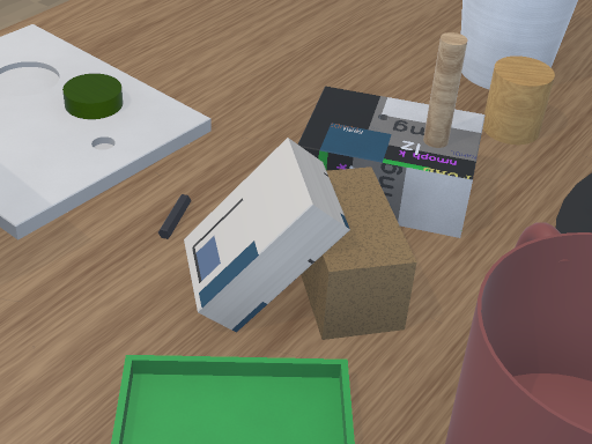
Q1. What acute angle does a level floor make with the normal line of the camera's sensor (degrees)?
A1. About 39°

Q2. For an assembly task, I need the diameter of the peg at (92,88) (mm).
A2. About 33 millimetres

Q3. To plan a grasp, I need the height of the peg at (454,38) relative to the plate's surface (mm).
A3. About 57 millimetres

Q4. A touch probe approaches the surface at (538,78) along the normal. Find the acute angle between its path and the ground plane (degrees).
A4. About 90°

